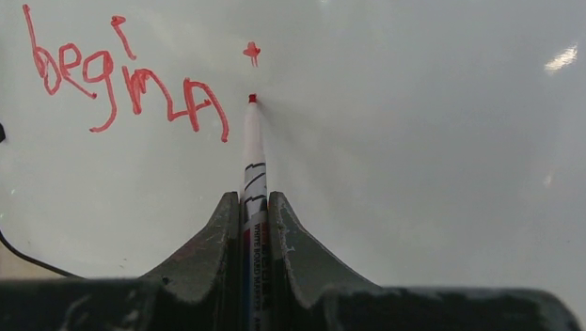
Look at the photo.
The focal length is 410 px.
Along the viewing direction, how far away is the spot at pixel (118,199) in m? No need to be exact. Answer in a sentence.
In this image, the depth of the spot at pixel (118,199) is roughly 0.24 meters.

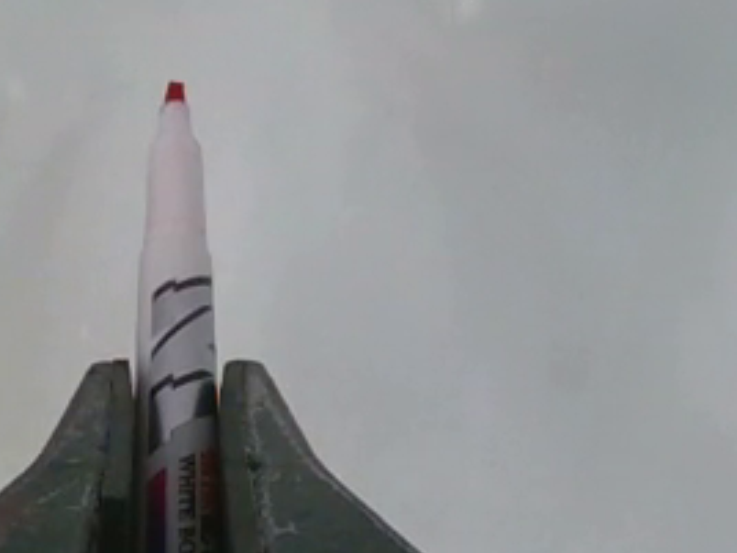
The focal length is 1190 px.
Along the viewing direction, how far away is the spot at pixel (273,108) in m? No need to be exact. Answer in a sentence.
In this image, the depth of the spot at pixel (273,108) is roughly 0.27 meters.

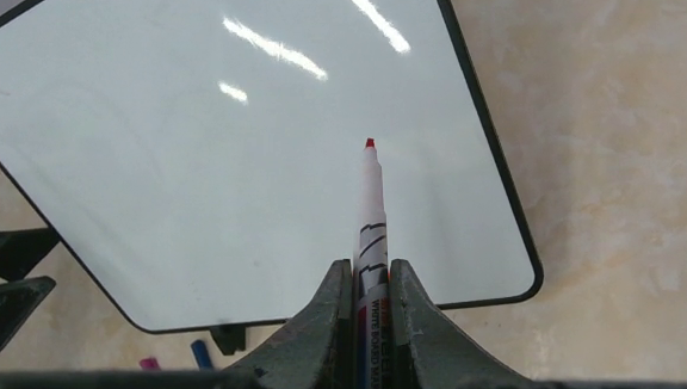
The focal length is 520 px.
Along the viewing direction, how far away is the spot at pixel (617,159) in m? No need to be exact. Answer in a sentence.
In this image, the depth of the spot at pixel (617,159) is roughly 0.35 meters.

